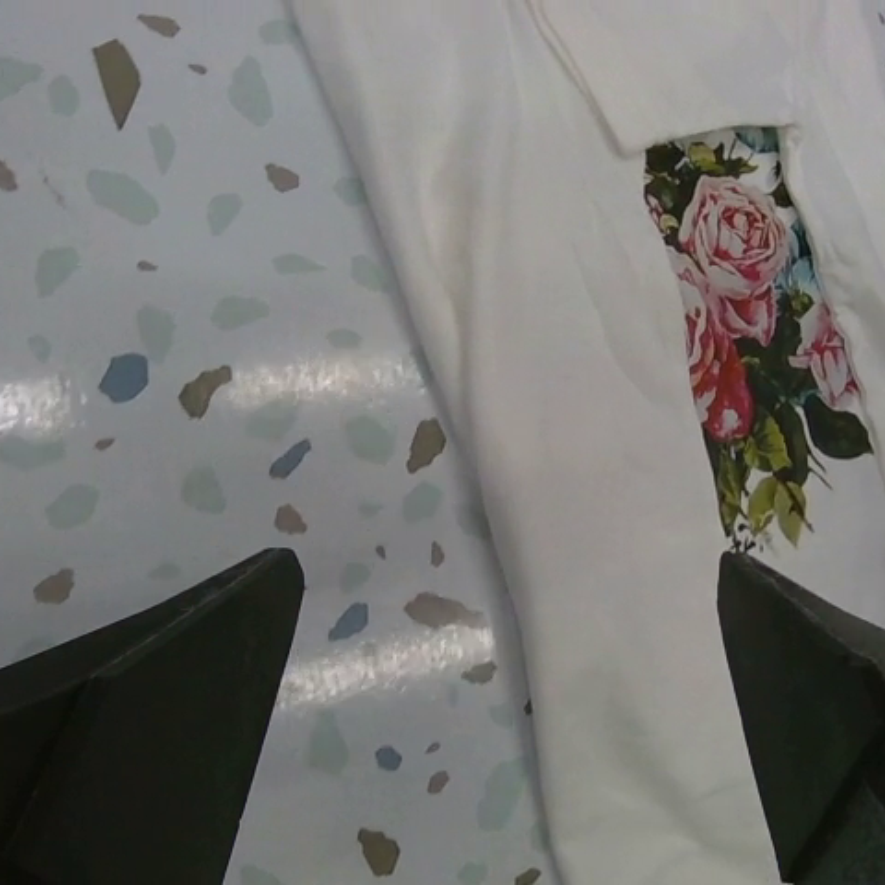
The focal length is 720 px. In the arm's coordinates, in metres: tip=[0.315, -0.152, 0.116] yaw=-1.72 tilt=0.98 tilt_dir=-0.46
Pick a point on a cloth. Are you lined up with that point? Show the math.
Cloth: at (500, 120)
Going straight down, the gripper lands at: (389, 539)
Gap right in the image: about 0.038 m
Gap up in the image: about 0.155 m
Image right, in the arm's axes = (cos(yaw), sin(yaw)) = (cos(-1.72), sin(-1.72)) = (-0.149, -0.989)
Image up, in the arm's axes = (-sin(yaw), cos(yaw)) = (0.989, -0.149)
Move = gap right * image right + gap up * image up = 0.038 * (-0.149, -0.989) + 0.155 * (0.989, -0.149) = (0.148, -0.061) m
New position = tip + move = (0.315, -0.152) + (0.148, -0.061) = (0.463, -0.213) m
Length of the move = sqrt(0.148^2 + (-0.061)^2) = 0.160 m
Lined up (within 0.02 m)? 0.160 >= 0.02, so no
